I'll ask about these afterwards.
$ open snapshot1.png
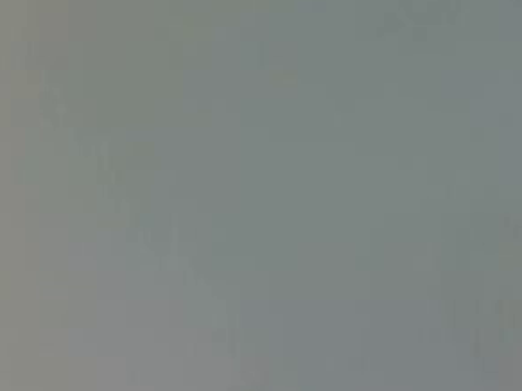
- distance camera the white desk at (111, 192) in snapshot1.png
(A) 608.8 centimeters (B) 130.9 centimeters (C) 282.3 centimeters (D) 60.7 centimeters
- (D)
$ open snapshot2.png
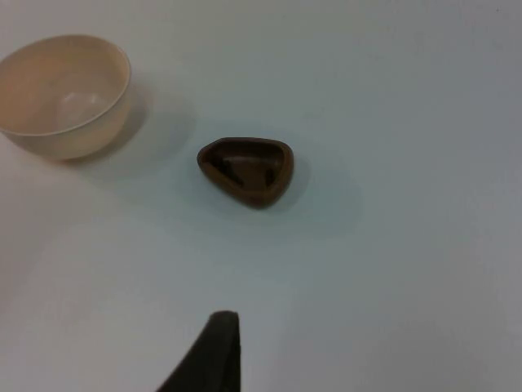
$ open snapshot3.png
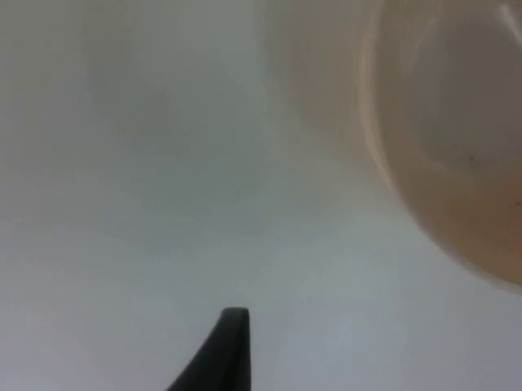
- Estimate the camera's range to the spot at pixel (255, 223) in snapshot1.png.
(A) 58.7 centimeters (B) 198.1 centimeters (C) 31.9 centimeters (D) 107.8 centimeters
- (A)
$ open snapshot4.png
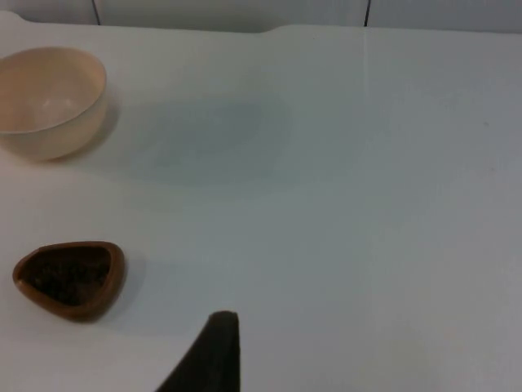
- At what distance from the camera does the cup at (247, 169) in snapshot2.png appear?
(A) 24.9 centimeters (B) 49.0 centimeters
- (B)
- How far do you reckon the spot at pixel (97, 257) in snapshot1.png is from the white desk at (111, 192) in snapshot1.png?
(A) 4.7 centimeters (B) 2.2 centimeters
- (A)
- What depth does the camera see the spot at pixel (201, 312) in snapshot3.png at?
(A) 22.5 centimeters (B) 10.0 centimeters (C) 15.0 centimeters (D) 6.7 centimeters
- (A)
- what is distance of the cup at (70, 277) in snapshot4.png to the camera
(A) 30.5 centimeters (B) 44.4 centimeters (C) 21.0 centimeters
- (B)
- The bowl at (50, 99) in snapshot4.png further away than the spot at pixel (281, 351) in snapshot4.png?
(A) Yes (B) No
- (A)
